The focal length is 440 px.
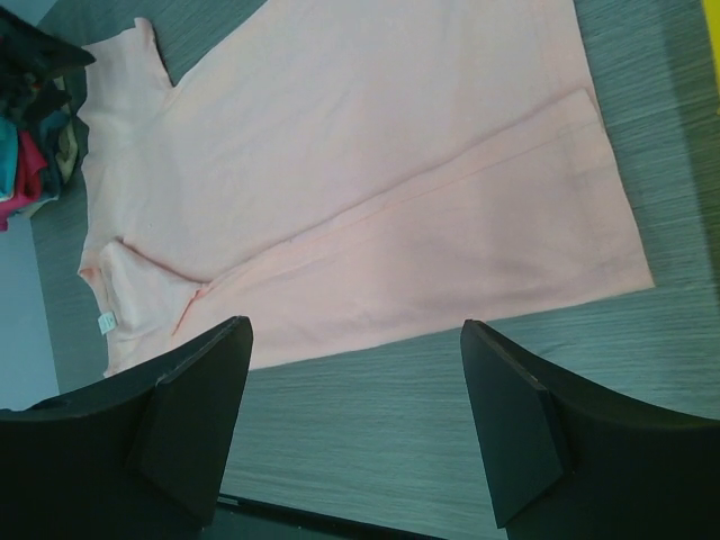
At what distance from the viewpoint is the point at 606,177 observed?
26.7 centimetres

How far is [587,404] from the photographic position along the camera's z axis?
0.073 meters

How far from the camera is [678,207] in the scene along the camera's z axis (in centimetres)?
25.0

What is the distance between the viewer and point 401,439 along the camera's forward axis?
1.211 ft

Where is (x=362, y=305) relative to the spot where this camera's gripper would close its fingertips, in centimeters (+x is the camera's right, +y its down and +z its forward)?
(0.4, 1.3, 22.9)

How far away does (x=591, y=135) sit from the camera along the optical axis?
0.886 ft

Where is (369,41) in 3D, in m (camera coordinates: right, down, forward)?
(0.006, -0.184, 0.352)

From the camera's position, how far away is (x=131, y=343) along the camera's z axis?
1.958ft

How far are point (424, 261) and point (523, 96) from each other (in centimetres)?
13.4

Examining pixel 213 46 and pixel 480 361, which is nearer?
pixel 480 361

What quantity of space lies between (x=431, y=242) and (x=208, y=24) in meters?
0.341

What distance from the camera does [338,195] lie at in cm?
38.3

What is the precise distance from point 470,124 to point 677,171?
0.130 meters

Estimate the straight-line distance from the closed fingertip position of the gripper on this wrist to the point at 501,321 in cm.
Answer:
19.4

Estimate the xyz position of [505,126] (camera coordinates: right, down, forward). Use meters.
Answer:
(0.098, -0.098, 0.300)

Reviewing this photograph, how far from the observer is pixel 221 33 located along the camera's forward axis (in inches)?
17.66

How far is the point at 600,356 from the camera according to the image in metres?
0.279

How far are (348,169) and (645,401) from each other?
0.271 meters

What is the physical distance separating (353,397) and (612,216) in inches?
9.91

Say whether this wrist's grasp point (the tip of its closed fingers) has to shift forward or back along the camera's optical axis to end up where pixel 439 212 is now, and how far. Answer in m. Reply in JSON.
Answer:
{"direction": "forward", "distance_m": 0.183}

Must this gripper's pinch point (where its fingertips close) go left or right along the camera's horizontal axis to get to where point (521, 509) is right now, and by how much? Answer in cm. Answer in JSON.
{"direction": "right", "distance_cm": 3.6}

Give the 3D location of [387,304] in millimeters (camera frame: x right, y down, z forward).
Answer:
(21, 29, 364)

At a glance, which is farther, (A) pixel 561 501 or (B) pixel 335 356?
(B) pixel 335 356

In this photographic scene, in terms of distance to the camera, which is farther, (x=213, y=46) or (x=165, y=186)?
(x=165, y=186)

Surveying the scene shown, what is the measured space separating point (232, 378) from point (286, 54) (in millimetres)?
360

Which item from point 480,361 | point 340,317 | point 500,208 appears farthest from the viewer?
point 340,317

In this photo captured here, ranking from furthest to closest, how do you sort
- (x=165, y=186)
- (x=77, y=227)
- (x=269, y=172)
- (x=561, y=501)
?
(x=77, y=227) > (x=165, y=186) > (x=269, y=172) > (x=561, y=501)
